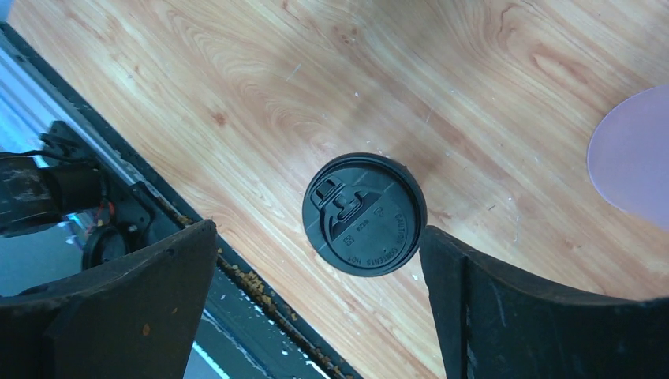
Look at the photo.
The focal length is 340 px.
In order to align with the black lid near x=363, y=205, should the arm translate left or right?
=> right
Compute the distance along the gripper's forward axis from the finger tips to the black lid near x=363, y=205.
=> 0.058 m
